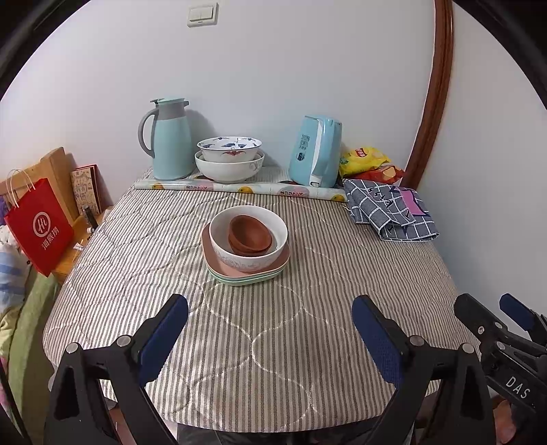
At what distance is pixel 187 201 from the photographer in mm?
486

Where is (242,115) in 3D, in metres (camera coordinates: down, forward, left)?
(-0.378, 0.567, 0.086)

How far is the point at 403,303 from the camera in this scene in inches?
12.76

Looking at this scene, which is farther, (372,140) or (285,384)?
(372,140)

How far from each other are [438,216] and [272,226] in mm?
627

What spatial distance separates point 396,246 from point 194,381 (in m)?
0.493

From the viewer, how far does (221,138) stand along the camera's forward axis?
0.591 m

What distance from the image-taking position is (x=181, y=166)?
543 millimetres

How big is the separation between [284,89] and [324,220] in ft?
1.363

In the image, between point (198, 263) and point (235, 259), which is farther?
point (198, 263)

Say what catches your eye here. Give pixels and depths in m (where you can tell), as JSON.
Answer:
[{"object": "folded checked cloth", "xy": [390, 212]}, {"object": "striped table", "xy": [273, 359], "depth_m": 0.249}, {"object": "blue kettle", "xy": [315, 150], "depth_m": 0.500}, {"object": "teal thermos jug", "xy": [170, 144], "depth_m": 0.485}, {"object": "red paper bag", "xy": [37, 225]}, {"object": "white bowl", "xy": [273, 224], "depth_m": 0.356}]

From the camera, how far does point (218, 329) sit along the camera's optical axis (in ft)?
0.895

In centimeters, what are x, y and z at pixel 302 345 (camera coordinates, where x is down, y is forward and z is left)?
(15.2, 26.8, -4.6)

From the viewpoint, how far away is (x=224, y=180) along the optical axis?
51.4 cm

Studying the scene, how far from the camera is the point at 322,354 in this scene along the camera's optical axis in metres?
0.258

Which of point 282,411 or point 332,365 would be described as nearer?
point 282,411

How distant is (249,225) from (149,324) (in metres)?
0.279

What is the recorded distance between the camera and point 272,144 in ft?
2.088
